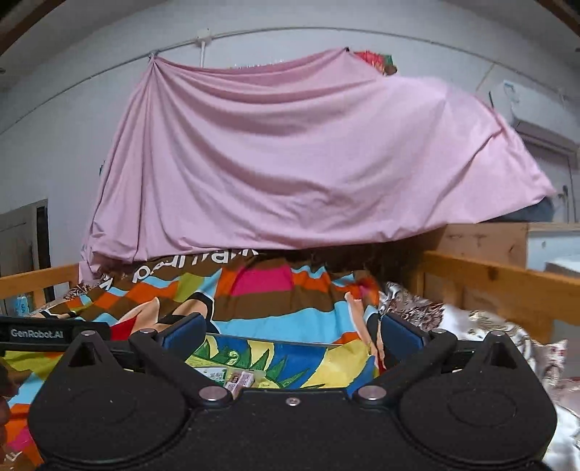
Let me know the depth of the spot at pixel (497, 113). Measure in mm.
approximately 604 mm
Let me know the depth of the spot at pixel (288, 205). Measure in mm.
approximately 717 mm
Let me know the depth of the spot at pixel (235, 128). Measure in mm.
approximately 813 mm
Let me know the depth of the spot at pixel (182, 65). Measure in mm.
approximately 957 mm
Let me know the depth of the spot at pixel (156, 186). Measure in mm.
approximately 896 mm
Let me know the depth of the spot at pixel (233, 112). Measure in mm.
approximately 802 mm
